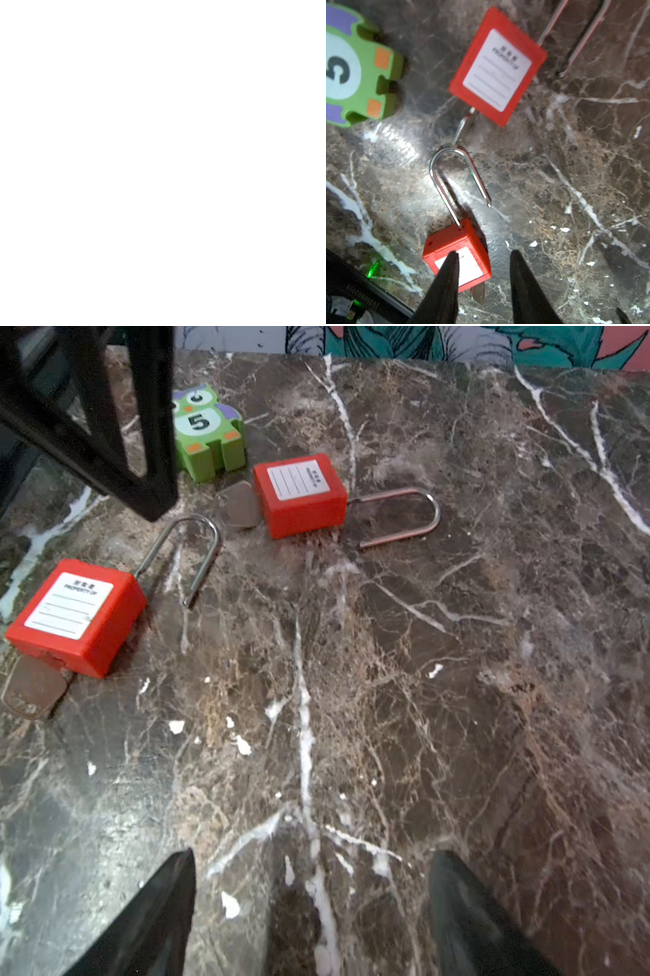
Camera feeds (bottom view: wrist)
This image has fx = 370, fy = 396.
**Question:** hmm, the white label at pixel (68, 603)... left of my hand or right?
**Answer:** left

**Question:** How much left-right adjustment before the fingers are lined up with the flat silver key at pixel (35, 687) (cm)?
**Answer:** 12.0 cm left

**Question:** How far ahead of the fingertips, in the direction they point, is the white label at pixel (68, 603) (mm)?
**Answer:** 100 mm

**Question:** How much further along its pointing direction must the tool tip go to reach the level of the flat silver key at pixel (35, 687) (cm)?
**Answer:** 8.1 cm

